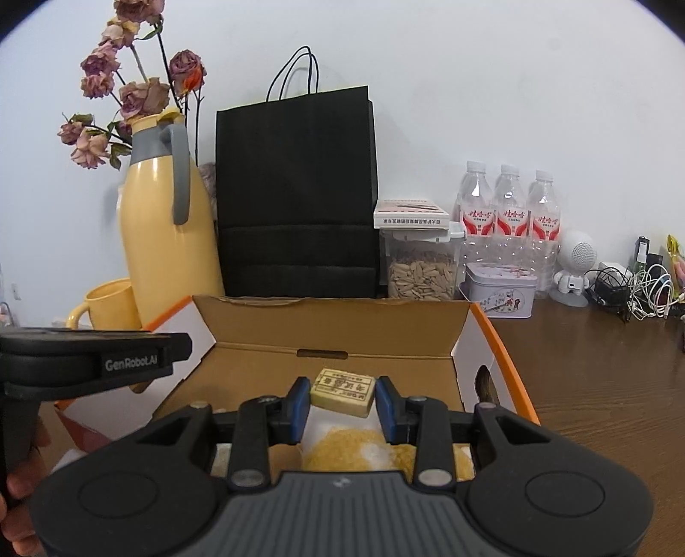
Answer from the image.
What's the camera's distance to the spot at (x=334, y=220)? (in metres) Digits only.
0.441
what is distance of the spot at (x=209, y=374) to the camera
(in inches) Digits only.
12.8
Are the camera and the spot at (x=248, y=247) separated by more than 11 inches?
yes
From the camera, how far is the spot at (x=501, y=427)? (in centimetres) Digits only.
8.0
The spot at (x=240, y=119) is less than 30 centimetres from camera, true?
no
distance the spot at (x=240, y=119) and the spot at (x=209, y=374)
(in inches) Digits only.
14.8
